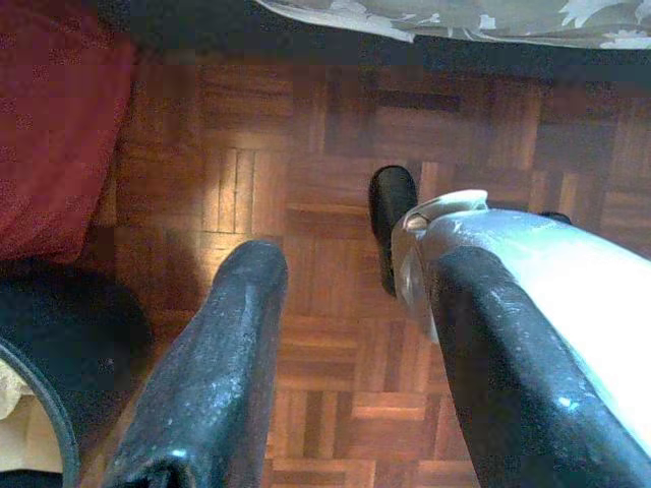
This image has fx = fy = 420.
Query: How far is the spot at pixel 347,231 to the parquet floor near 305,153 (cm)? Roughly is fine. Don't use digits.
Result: thirteen centimetres
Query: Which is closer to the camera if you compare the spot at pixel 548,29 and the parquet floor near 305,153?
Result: the spot at pixel 548,29
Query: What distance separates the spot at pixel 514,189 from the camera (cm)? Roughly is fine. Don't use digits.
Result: sixty-three centimetres
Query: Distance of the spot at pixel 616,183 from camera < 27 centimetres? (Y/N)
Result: N
